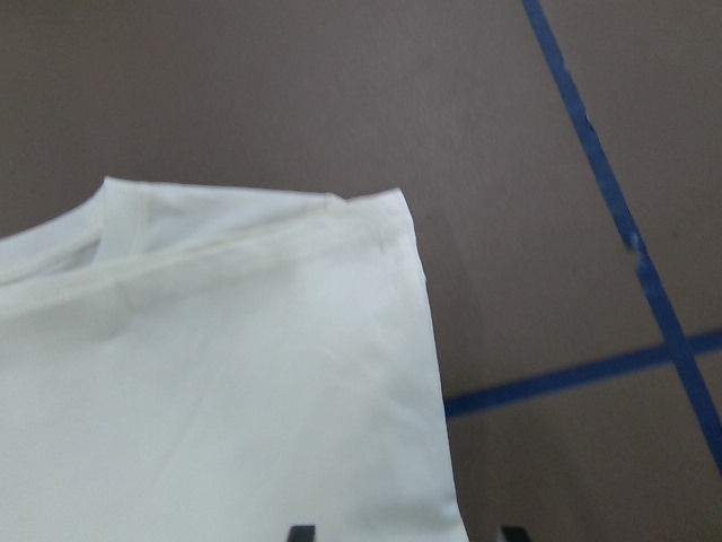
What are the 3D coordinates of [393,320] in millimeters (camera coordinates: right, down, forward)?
(16, 26, 266)

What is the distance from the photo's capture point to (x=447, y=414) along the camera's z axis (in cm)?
25.6

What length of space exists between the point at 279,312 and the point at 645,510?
0.648ft

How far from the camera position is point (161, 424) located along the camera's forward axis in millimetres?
266

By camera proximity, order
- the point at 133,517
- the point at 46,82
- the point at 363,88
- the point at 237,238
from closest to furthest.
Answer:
the point at 133,517 → the point at 237,238 → the point at 363,88 → the point at 46,82

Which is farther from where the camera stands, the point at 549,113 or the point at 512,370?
the point at 549,113

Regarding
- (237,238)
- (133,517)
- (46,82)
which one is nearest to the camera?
(133,517)

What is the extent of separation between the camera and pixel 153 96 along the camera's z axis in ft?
1.077

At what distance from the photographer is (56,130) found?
32.8 centimetres

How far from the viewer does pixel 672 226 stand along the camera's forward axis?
27.2 centimetres

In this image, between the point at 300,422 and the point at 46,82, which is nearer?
the point at 300,422

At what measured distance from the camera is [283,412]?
0.260 meters

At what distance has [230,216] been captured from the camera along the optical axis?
298 millimetres

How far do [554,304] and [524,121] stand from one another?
0.352ft

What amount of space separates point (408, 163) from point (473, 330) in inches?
3.98

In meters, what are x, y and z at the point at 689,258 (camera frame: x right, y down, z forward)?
(0.168, -0.006, 0.266)

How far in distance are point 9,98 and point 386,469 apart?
1.083 feet

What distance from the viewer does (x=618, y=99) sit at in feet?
0.972

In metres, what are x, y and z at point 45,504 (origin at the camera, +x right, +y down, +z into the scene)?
(-0.158, 0.117, 0.259)

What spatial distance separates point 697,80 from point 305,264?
245 mm

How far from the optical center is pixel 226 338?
27.7 cm

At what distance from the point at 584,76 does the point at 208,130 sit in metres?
0.225

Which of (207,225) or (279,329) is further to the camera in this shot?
(207,225)
